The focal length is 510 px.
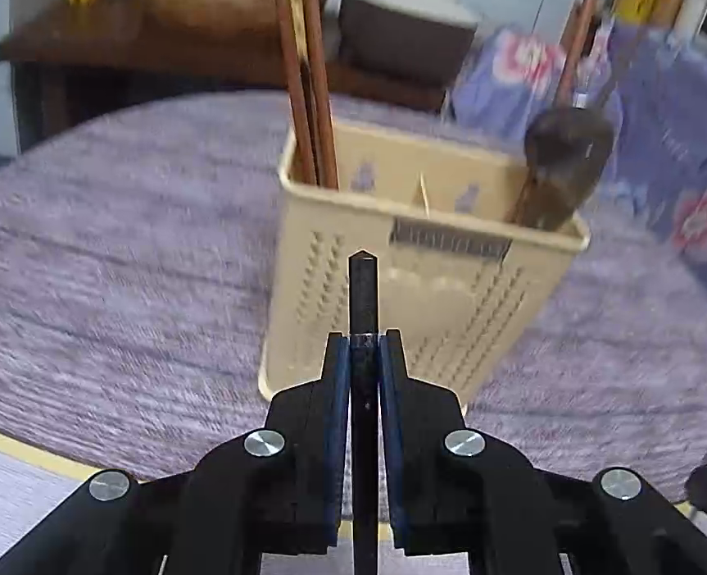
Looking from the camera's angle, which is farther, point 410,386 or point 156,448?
point 156,448

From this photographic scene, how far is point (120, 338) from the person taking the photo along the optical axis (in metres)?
0.300

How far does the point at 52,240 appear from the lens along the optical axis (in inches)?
13.44

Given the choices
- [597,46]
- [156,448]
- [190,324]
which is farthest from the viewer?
[597,46]

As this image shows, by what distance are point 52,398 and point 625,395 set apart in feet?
1.330

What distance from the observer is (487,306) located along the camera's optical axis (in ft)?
0.781

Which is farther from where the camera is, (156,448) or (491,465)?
(156,448)

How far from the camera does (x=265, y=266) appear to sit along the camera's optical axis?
383 mm

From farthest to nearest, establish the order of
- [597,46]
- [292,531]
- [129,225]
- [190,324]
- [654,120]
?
[597,46]
[654,120]
[129,225]
[190,324]
[292,531]

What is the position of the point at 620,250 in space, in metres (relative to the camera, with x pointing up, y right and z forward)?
(0.034, 0.302, 0.513)

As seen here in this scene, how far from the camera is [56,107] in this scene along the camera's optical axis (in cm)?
72.8

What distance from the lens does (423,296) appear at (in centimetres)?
23.1

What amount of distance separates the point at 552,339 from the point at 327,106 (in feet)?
0.889

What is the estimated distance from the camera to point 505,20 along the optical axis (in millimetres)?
1156

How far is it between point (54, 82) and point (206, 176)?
19.96 inches

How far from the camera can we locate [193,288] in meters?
0.348

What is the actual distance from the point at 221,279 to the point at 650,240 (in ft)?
1.643

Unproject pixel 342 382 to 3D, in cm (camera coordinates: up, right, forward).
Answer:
(-2.1, -0.2, 10.7)

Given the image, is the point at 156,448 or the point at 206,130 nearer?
the point at 156,448

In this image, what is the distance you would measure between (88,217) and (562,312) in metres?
0.411

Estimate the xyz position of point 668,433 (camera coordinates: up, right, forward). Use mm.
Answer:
(-124, 244, 330)

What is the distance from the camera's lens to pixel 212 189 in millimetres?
439
